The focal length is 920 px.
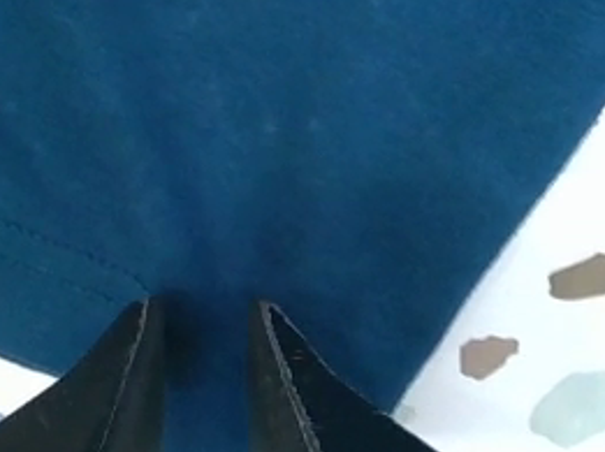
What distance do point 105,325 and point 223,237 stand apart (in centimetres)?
2.8

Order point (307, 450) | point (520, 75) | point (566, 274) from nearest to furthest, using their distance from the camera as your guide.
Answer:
point (307, 450) → point (520, 75) → point (566, 274)

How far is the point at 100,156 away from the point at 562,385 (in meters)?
0.093

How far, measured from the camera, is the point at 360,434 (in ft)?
0.302

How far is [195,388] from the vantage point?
0.545 feet

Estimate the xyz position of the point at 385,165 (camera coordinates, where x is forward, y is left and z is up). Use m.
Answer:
(0.145, -0.013, 0.009)

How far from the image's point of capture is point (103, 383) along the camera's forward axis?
105 millimetres

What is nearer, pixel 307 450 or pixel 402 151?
pixel 307 450

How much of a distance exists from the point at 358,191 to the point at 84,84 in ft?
0.152

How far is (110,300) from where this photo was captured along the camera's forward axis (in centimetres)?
15.6

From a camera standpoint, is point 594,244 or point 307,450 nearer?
point 307,450

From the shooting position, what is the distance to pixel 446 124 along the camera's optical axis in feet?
0.467

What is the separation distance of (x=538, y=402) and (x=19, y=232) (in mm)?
99

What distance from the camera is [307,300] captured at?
157 millimetres

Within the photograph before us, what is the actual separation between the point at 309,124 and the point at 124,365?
0.051m

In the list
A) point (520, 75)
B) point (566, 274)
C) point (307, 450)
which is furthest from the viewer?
point (566, 274)

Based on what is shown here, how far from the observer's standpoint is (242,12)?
0.443 ft

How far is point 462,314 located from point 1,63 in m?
0.089

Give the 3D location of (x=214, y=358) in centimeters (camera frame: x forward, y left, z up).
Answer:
(16.3, 1.6, -2.4)

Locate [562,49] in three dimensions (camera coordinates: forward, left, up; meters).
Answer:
(0.139, -0.038, 0.026)

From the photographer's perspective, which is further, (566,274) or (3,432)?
(566,274)

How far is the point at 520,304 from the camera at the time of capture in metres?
0.163

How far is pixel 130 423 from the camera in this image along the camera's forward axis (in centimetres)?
10.4
